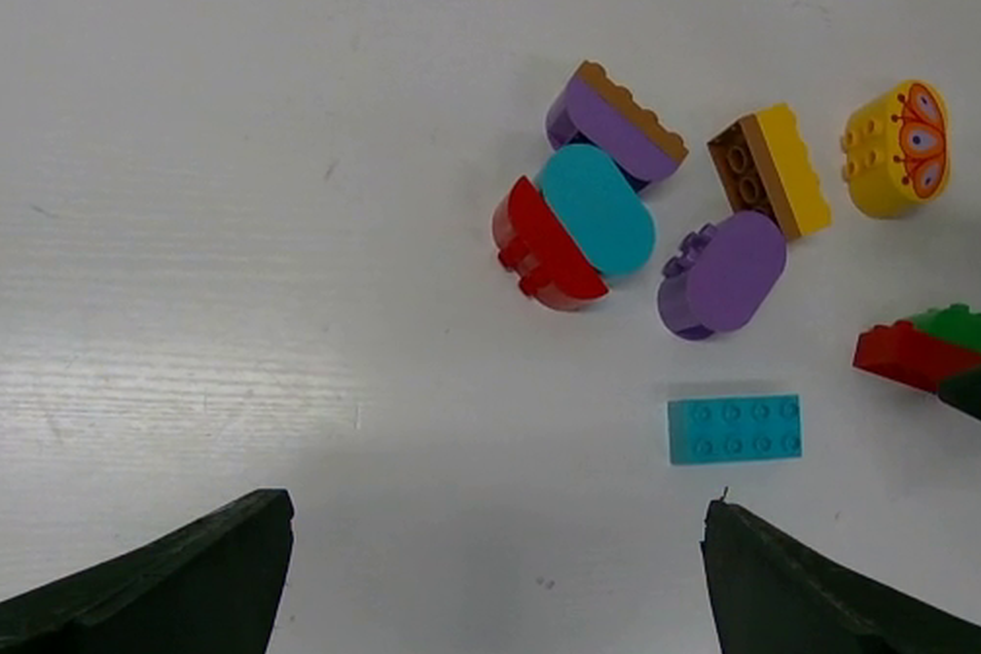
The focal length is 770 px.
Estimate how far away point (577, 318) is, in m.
0.37
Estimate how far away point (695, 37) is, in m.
0.39
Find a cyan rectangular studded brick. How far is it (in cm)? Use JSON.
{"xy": [725, 431], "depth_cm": 36.7}
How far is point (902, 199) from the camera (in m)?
0.39
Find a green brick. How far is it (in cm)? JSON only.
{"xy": [972, 329], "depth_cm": 39.2}
